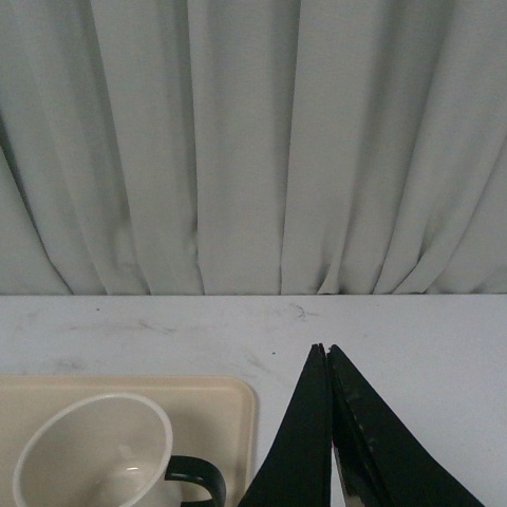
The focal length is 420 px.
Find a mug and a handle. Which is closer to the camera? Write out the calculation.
Mug: pixel (94, 459), depth ≈ 32.6 cm
Handle: pixel (196, 479), depth ≈ 26.7 cm
Comparison: 26.7 < 32.6
Answer: handle
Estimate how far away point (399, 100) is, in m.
0.40
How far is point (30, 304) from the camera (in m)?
0.55
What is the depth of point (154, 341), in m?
0.49
